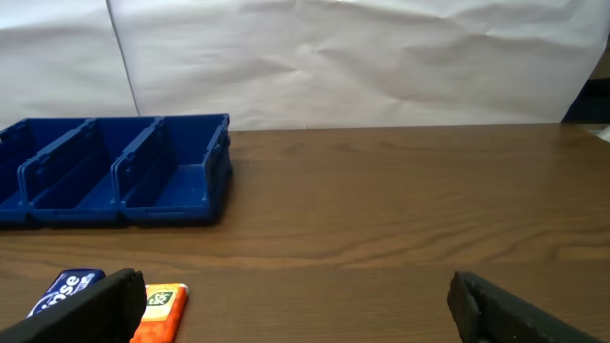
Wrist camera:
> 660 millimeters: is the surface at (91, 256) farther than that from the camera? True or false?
False.
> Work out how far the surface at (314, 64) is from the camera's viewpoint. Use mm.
Roughly 548 millimeters.
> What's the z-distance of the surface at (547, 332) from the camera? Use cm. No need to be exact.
About 6 centimeters.
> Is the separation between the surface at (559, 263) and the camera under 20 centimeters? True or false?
False.
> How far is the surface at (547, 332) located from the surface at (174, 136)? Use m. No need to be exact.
I'd say 0.48 meters.
